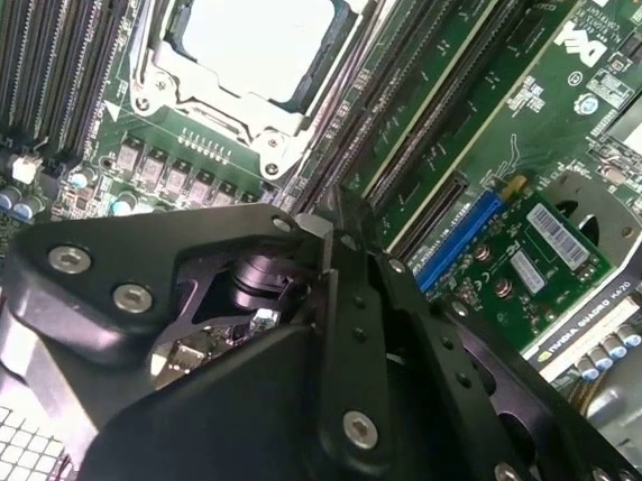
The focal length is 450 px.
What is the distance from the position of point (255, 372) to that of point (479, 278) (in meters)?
0.12

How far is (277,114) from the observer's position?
0.547 feet

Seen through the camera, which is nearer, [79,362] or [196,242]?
[79,362]

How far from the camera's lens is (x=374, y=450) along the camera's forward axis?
6.4cm

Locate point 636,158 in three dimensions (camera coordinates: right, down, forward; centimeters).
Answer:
(12.8, -3.3, 18.0)

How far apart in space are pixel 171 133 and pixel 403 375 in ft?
0.44

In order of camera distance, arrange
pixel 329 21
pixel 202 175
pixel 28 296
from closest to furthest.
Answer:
pixel 28 296
pixel 329 21
pixel 202 175

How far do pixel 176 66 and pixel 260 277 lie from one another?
91 mm

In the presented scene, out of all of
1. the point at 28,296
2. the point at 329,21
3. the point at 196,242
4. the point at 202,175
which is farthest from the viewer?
the point at 202,175

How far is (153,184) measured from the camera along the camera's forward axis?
0.611 feet

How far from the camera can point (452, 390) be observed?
83 millimetres

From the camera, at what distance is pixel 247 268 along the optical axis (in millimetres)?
113

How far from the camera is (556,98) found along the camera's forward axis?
0.17m

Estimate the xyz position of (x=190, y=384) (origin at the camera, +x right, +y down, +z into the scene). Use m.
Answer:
(-0.020, 0.022, 0.068)

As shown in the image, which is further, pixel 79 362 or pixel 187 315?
pixel 187 315

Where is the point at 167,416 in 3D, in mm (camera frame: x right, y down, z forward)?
(-21, 24, 61)

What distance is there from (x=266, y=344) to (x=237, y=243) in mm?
29

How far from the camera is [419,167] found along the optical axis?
0.575 feet

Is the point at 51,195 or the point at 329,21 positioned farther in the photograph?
the point at 51,195

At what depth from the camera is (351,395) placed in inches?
2.80

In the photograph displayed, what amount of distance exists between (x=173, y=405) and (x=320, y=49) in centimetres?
13.0

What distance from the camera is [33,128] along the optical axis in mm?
173

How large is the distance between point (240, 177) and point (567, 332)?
13.2 cm
